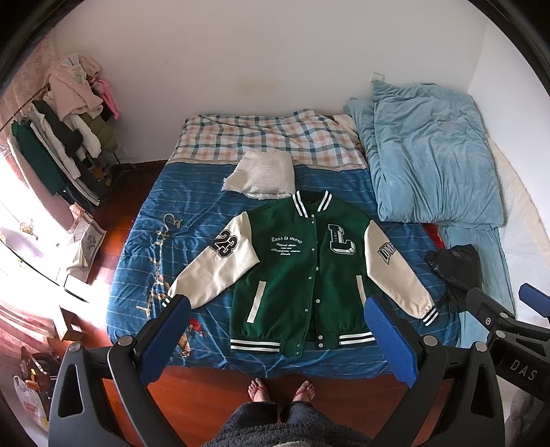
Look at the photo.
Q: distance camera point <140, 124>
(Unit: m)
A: 1.379
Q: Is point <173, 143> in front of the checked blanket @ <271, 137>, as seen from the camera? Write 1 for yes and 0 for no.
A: 0
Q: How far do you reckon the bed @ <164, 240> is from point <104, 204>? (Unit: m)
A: 1.379
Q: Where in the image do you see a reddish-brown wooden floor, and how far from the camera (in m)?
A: <213, 385>, 0.920 m
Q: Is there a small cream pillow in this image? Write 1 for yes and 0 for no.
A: 1
